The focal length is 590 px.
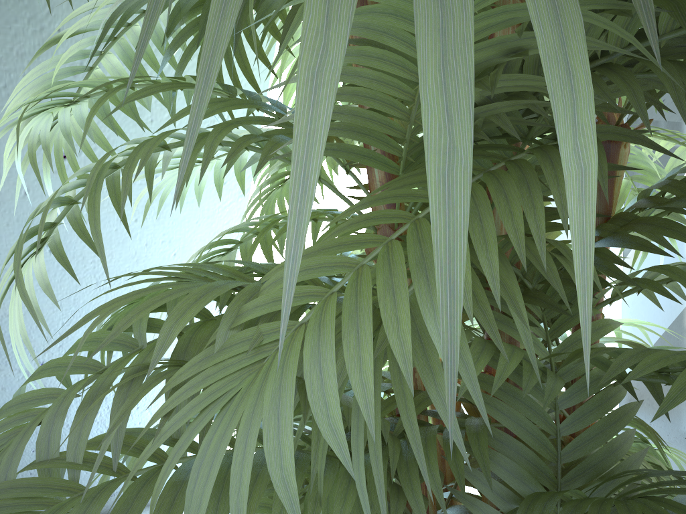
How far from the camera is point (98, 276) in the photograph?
1455 mm

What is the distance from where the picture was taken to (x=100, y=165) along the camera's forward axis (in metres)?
0.38

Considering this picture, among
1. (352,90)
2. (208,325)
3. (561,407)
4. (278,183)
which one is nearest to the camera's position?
(352,90)

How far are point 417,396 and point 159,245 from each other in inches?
43.8

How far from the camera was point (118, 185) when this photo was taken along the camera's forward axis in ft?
1.67

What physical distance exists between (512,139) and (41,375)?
38cm

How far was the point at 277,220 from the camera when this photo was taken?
547 mm

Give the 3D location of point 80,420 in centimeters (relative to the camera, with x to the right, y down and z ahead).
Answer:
(-15, 9, 34)

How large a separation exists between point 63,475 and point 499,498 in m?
0.30

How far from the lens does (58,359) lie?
41 cm

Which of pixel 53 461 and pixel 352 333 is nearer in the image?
pixel 352 333

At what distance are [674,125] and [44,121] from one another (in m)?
1.60

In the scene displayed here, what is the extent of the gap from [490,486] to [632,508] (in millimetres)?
99

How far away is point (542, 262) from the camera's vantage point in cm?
33

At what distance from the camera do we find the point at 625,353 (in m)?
0.32

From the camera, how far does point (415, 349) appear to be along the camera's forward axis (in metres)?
0.33

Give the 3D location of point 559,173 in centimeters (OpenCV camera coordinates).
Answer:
(13, -5, 36)

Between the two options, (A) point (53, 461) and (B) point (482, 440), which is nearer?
(A) point (53, 461)

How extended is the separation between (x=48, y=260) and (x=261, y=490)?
1.22m

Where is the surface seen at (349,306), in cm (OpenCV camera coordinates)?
(0, 3, 30)

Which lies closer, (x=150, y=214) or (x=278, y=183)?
(x=278, y=183)

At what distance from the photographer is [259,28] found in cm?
119

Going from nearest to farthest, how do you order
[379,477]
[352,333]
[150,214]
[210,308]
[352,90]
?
1. [352,333]
2. [379,477]
3. [352,90]
4. [150,214]
5. [210,308]
